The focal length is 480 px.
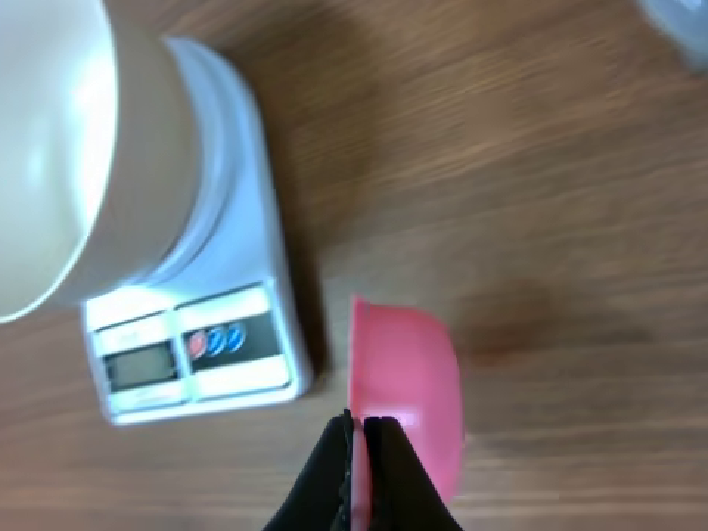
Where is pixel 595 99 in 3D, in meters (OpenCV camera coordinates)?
(0.100, -0.068, 0.193)

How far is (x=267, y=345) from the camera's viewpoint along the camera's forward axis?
0.24 metres

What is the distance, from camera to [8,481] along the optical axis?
1.273 ft

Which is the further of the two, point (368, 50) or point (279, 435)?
point (279, 435)

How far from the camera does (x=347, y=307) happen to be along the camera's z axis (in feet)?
0.81

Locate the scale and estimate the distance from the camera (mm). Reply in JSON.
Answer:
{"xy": [201, 342], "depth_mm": 265}

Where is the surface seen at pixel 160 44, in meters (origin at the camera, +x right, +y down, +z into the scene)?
(-0.090, -0.103, 0.223)

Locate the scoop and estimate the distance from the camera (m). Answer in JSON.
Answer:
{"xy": [406, 385], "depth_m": 0.136}

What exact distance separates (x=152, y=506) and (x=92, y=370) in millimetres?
103

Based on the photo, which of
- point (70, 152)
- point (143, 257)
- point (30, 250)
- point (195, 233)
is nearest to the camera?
point (143, 257)

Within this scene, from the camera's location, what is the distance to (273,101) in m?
0.27

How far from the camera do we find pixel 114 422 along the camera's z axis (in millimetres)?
329

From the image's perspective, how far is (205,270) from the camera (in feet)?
0.85

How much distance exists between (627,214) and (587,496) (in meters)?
0.12

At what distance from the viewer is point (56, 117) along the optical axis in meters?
0.29

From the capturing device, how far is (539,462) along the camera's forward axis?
0.20 metres

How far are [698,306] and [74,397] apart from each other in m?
0.39

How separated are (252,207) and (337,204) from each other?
0.04 m

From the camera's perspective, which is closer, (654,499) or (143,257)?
(654,499)
